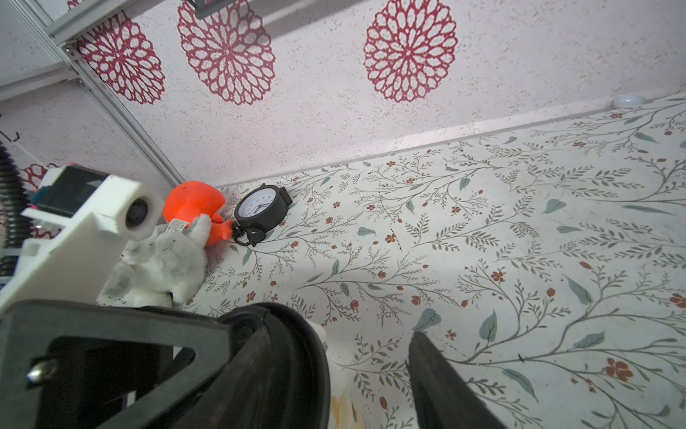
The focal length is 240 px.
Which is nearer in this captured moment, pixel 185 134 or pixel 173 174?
pixel 185 134

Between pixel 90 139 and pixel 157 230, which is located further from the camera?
pixel 90 139

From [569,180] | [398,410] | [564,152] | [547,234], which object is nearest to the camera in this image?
[398,410]

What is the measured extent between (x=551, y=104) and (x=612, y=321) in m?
0.42

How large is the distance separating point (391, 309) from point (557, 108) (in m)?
0.50

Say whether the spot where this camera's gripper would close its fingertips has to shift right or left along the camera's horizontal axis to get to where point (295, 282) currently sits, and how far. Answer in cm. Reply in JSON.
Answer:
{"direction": "left", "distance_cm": 7.0}

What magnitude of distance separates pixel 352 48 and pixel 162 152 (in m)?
0.63

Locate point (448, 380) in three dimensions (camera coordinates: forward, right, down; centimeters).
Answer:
(6.9, 3.1, 4.6)

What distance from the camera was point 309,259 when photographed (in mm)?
400

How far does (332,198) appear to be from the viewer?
1.624 ft

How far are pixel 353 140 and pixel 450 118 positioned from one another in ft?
0.72

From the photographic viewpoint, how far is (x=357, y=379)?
0.26 m

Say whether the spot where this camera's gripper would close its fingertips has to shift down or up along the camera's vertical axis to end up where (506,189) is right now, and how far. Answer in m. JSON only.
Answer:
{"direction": "up", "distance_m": 0.081}

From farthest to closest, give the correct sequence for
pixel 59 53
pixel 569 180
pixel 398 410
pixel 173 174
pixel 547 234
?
pixel 173 174 → pixel 59 53 → pixel 569 180 → pixel 547 234 → pixel 398 410

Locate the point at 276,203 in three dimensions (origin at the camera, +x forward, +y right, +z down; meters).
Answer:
(0.486, -0.129, -0.013)

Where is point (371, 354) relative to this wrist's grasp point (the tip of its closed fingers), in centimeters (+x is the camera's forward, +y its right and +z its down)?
(17.4, 3.4, 10.1)

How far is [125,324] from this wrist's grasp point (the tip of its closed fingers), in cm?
8.7

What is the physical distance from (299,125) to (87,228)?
19.90 inches

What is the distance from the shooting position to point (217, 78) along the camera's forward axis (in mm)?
555

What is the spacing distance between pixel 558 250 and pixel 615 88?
384mm

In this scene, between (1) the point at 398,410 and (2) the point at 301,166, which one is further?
(2) the point at 301,166

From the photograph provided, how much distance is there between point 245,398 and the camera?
0.238 feet

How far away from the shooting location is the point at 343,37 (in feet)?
1.52

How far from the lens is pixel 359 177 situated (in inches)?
20.42

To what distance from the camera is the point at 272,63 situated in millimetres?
515

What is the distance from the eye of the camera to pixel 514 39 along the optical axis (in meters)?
0.42

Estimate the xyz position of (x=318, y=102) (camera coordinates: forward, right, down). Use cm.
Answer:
(55.1, -5.1, -23.0)
